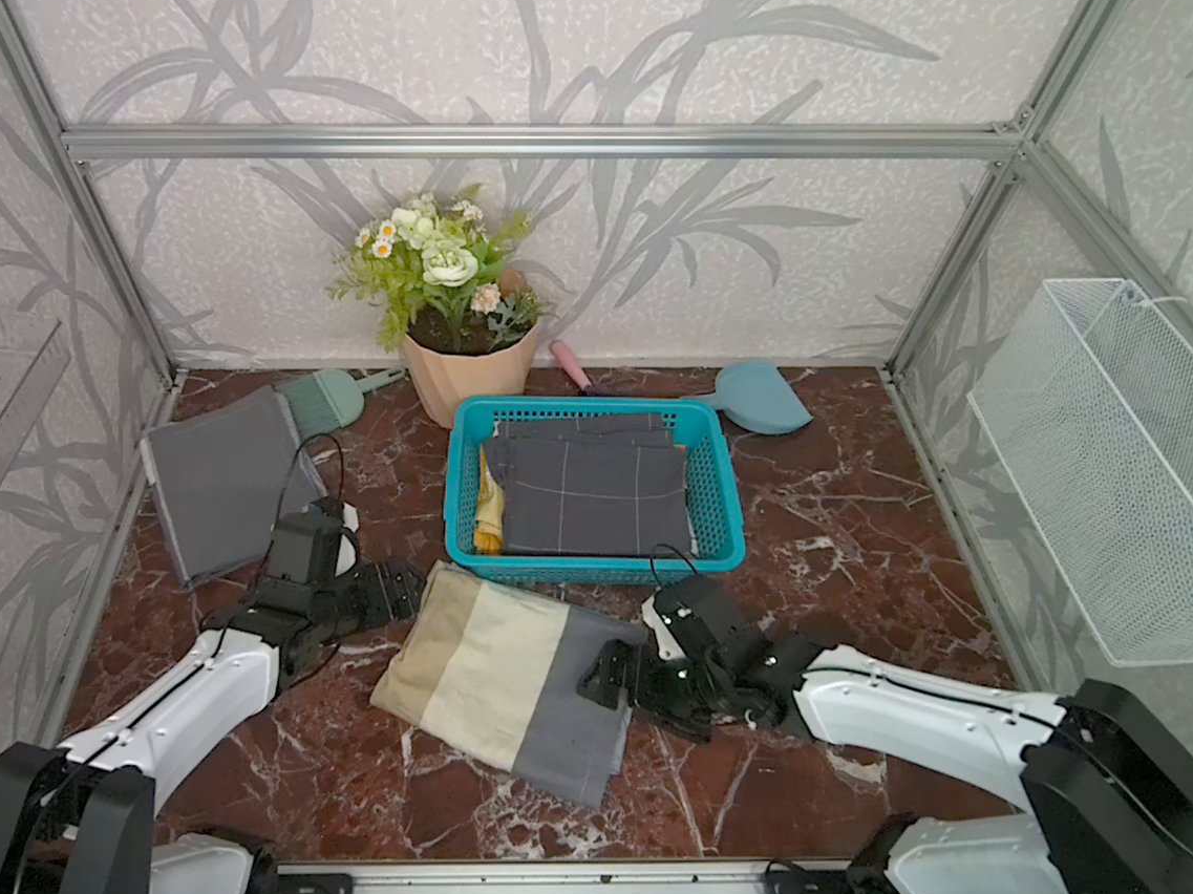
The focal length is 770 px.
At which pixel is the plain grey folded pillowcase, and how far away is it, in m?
(241, 456), 1.103 m
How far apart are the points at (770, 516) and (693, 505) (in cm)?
11.7
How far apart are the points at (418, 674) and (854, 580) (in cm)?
56.7
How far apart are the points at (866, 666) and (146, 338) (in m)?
1.060
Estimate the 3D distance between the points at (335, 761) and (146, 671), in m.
0.261
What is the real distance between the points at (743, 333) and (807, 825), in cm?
72.1
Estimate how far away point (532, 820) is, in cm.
81.3
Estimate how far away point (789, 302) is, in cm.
119.8
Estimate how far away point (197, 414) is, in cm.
117.8
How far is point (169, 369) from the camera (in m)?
1.247
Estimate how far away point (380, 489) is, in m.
1.091
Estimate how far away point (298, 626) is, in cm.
64.8
